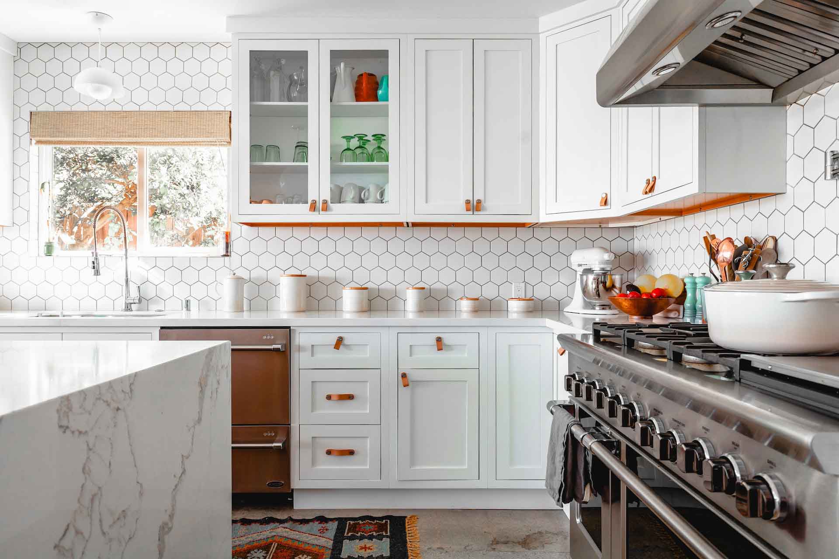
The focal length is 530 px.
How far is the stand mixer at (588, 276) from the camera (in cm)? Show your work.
Edge pixels: (593, 247), (593, 314)
True span: about 33.0 cm
Apparent span = 314 - 247 = 67 px
Depth = focal length * true span / apparent span = 530 * 33.0 / 67 = 261.0 cm
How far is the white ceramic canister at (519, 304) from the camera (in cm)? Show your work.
Edge pixels: (507, 305), (534, 305)
True span: about 14.1 cm
Apparent span = 534 - 507 = 27 px
Depth = focal length * true span / apparent span = 530 * 14.1 / 27 = 276.8 cm
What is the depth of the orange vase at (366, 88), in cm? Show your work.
Edge pixels: (366, 72), (366, 102)
True span: about 15.4 cm
Apparent span = 102 - 72 = 30 px
Depth = focal length * true span / apparent span = 530 * 15.4 / 30 = 272.1 cm
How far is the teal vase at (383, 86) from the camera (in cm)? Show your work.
Edge pixels: (383, 75), (382, 101)
True span: about 13.7 cm
Apparent span = sqrt((383 - 382)^2 + (101 - 75)^2) = 26 px
Depth = focal length * true span / apparent span = 530 * 13.7 / 26 = 279.3 cm
